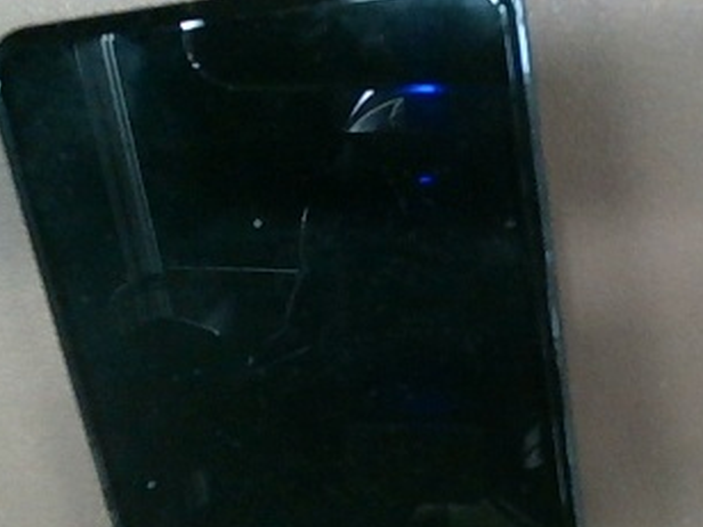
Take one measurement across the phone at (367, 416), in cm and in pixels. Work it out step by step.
True span ~ 6.9 cm
Opposite edges: (93, 447), (563, 394)
Span in pixels = sqrt((563 - 93)**2 + (447 - 394)**2) = 473 px
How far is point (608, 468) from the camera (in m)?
0.145
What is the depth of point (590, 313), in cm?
13.7
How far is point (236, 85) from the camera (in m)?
0.113
